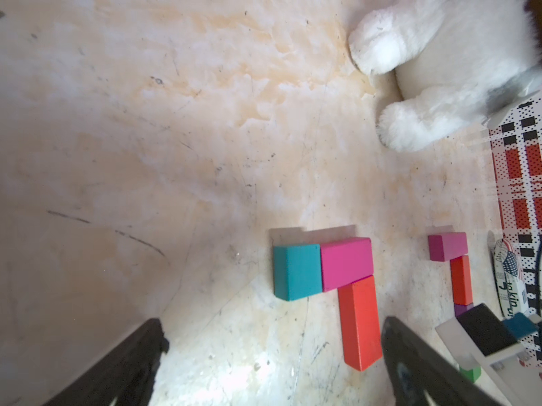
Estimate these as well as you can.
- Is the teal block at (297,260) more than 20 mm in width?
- Yep
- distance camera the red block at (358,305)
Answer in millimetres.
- 171 mm
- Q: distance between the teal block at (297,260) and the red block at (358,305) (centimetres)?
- 7.0 cm
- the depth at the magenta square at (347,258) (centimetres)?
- 16.7 cm
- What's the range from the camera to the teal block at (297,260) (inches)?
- 5.5 in
